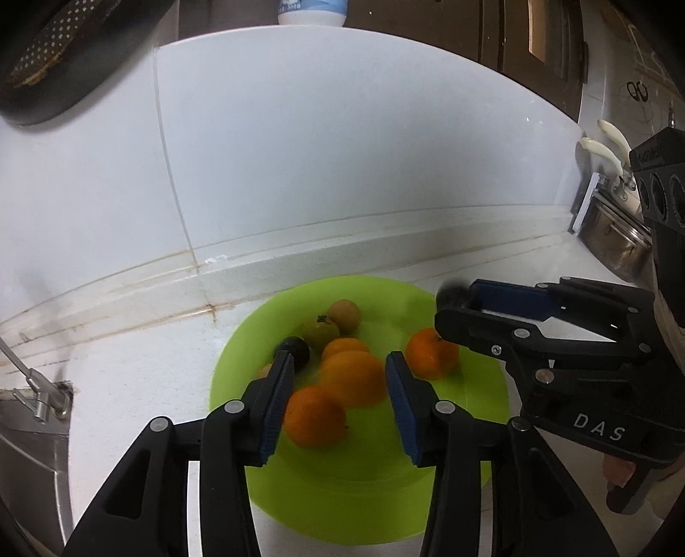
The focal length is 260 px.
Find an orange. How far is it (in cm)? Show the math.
Position in the image: (352, 377)
Edges: (348, 350), (353, 409)
Size in the image = √((353 − 348)² + (409 − 350)²) = 59 px
Real size ≈ 3.7 cm
Distance from the camera = focal length × real size ÷ size in the image = 260 × 3.7 ÷ 59 = 16.3 cm
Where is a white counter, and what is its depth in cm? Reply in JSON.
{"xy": [141, 377], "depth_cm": 17.6}
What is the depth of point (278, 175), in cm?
19.7
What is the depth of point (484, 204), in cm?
30.2
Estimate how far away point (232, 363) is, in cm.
17.7
